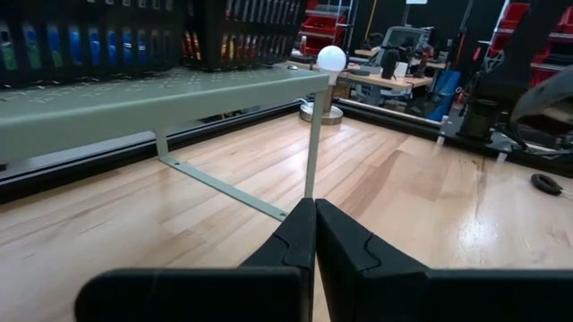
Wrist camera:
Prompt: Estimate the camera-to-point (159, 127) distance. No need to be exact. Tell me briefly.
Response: About 117 mm from the camera.

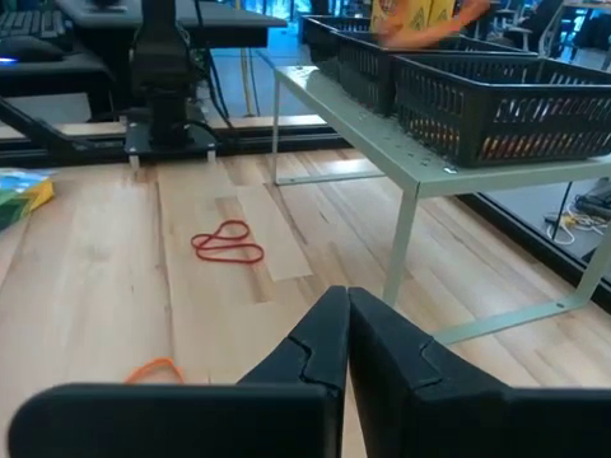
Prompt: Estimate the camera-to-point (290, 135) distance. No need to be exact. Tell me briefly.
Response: About 688 mm from the camera.

